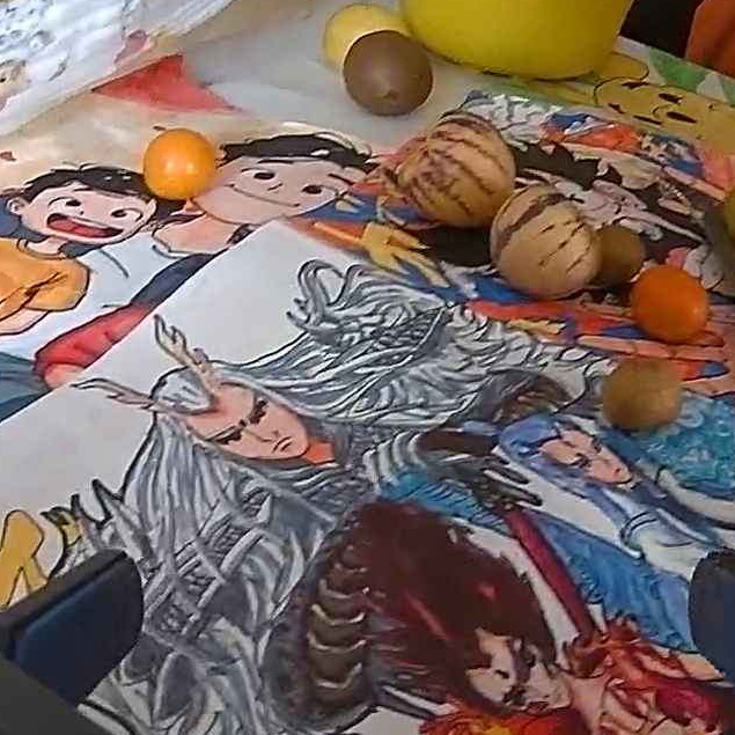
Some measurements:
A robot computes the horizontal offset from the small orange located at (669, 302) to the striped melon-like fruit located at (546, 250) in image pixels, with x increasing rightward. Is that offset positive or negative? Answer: negative
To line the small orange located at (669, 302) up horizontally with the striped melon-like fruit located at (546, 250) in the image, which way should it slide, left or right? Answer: left
